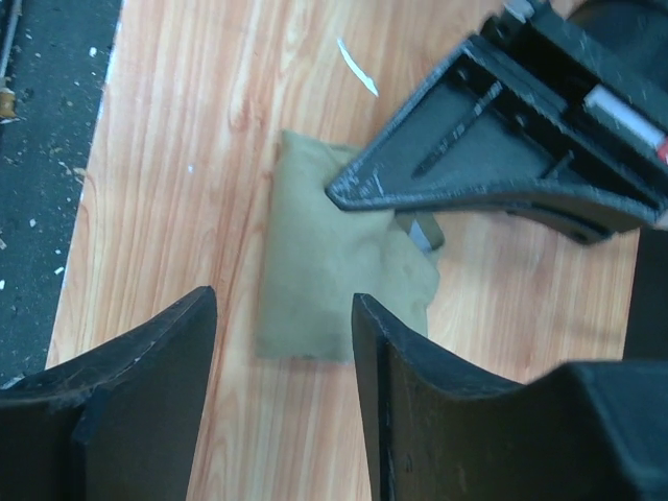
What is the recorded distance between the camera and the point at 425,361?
0.09 m

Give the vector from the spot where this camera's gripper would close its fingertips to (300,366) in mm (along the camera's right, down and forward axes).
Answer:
(1, 38, 64)

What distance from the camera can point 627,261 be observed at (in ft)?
1.09

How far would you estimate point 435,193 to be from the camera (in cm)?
18.7

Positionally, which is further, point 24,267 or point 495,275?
point 495,275

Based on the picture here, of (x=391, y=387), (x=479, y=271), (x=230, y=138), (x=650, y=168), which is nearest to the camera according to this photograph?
(x=391, y=387)

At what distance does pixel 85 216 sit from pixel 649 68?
0.22 meters

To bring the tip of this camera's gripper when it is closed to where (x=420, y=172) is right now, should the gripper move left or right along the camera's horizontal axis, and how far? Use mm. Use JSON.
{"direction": "right", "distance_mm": 53}

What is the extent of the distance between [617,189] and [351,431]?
0.16 meters

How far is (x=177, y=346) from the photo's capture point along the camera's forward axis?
10.5cm

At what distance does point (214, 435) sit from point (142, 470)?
0.392 feet

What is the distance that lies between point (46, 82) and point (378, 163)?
145mm

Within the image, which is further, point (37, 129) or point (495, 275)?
point (495, 275)

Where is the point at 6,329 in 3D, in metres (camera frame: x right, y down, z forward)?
(-0.134, 0.032, 0.173)

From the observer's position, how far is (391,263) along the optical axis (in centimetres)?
23.6

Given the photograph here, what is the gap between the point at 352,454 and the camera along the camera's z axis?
0.23 metres

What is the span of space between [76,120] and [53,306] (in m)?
0.08

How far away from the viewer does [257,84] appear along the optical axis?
0.663ft

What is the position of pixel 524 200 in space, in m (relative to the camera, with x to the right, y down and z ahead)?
(0.078, -0.021, 0.190)

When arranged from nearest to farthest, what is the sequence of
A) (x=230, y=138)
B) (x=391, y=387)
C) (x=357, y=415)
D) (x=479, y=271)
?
(x=391, y=387)
(x=230, y=138)
(x=357, y=415)
(x=479, y=271)

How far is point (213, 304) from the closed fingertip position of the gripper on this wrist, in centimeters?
2.9

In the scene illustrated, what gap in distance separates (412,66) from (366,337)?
17.8 cm

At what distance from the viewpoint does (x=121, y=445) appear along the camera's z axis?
2.87 inches

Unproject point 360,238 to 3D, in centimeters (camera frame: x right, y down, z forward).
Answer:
(1.3, -0.6, 22.6)

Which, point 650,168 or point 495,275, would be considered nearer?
point 650,168

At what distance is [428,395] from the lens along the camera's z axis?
6.6 cm

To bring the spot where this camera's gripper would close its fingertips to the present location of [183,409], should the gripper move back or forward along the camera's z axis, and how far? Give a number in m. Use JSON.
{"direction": "back", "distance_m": 0.040}
